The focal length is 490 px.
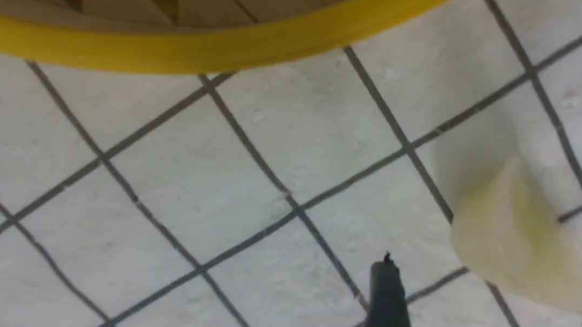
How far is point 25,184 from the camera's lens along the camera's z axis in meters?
0.175

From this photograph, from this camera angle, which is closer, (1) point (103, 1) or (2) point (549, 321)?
(1) point (103, 1)

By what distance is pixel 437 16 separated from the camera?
15.6 centimetres

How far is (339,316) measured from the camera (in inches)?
7.33

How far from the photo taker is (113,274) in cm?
18.4

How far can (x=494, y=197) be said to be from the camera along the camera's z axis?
168mm

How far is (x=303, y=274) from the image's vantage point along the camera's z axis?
0.182m

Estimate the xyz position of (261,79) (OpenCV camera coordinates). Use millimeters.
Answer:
(-10, -27, 163)

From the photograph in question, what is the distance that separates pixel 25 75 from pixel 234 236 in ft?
0.286

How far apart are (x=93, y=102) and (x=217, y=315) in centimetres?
9.0

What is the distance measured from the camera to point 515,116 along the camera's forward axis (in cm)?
16.4

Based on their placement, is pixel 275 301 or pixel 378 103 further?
pixel 275 301

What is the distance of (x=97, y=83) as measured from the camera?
0.165 m

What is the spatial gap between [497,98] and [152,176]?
0.120 meters

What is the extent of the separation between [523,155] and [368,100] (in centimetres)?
5.7

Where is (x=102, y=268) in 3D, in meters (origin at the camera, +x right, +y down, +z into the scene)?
(-0.069, 0.039, 0.183)

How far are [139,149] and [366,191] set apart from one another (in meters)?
0.080

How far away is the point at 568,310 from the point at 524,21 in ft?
0.357

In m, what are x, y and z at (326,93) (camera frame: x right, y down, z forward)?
(0.012, -0.023, 0.163)

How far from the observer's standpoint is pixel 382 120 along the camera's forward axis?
16.5 cm

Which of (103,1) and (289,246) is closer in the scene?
(103,1)
